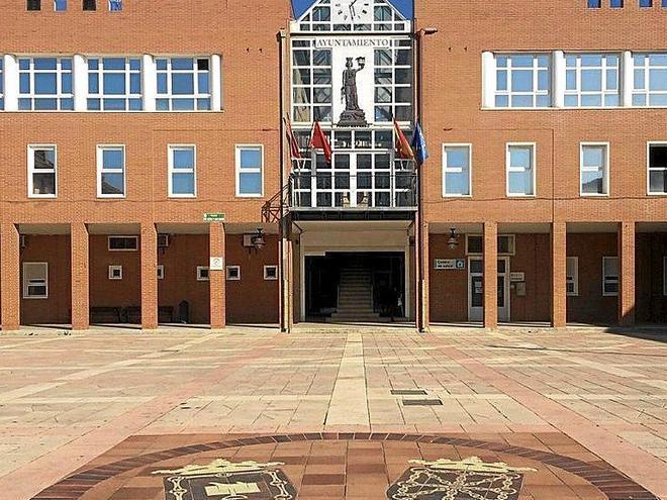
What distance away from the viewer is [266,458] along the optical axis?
7.68 m

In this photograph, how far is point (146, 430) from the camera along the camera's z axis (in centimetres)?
936

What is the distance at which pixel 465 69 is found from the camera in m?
29.2

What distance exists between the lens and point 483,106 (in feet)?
96.0

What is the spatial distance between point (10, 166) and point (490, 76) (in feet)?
56.7

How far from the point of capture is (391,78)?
31109 mm

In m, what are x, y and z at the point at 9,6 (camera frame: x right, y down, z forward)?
(-11.40, -8.58, 29.54)

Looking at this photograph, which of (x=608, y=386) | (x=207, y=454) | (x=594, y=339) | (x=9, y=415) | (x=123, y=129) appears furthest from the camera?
(x=123, y=129)

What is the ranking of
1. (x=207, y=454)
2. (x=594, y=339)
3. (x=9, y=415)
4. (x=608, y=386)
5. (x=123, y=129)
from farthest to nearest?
(x=123, y=129) > (x=594, y=339) > (x=608, y=386) > (x=9, y=415) > (x=207, y=454)

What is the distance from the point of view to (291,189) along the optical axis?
29801 millimetres

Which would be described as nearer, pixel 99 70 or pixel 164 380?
pixel 164 380

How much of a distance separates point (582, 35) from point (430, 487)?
84.2 ft

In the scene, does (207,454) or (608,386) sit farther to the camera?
(608,386)

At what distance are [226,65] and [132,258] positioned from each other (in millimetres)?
8835

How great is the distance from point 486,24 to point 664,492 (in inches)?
986

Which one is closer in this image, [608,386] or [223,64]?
[608,386]

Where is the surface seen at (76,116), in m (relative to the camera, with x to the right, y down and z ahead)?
(-9.08, -4.71, 29.55)

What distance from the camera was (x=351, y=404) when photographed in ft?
36.4

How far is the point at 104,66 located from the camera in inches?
1180

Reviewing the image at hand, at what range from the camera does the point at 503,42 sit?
2918 centimetres

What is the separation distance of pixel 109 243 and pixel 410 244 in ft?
39.3

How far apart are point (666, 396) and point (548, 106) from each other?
62.8 ft

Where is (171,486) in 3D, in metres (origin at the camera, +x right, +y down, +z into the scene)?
(-1.30, 1.89, 6.67)
